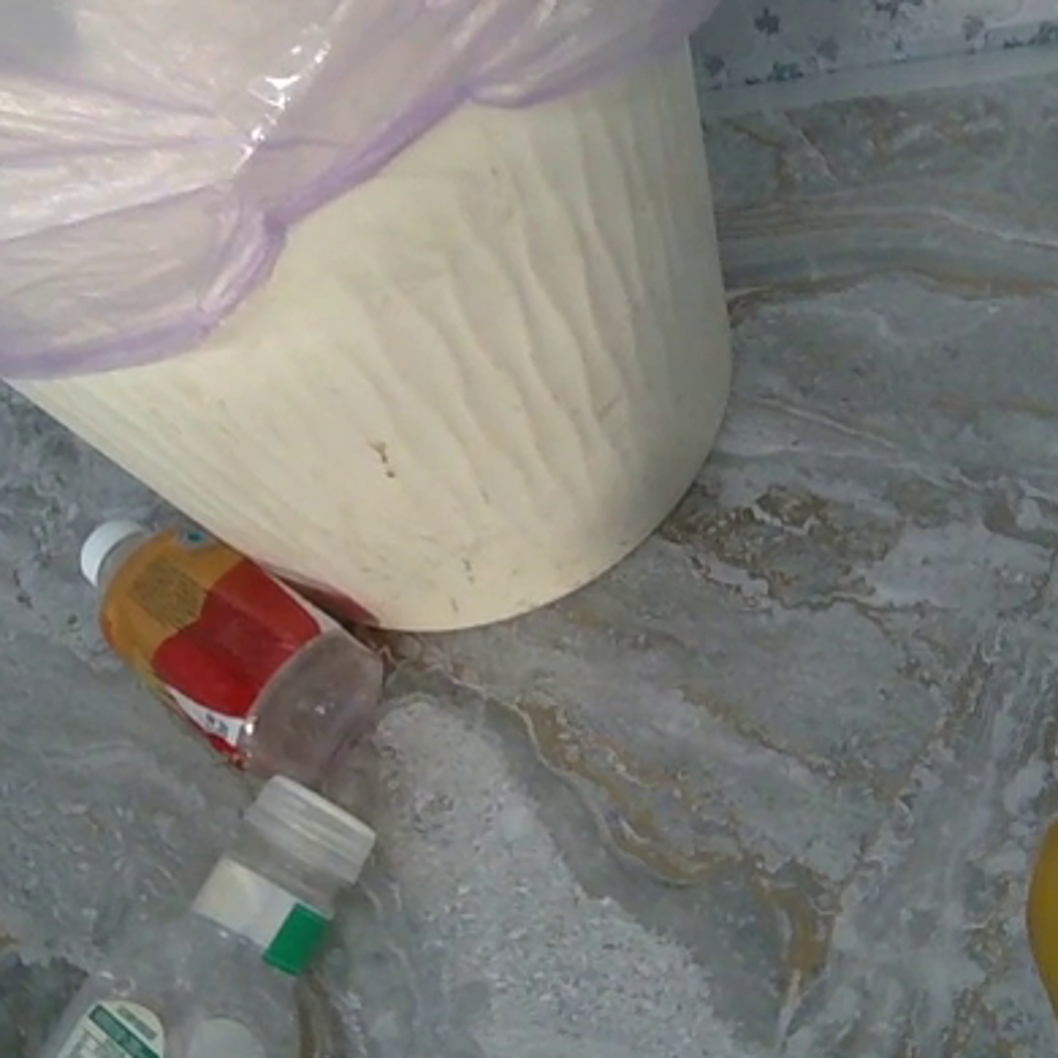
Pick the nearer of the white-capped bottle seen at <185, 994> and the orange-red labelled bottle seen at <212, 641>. The white-capped bottle
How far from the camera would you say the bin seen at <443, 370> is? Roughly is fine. Roughly 26cm
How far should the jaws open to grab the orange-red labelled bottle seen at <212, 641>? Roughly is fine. Roughly 5cm
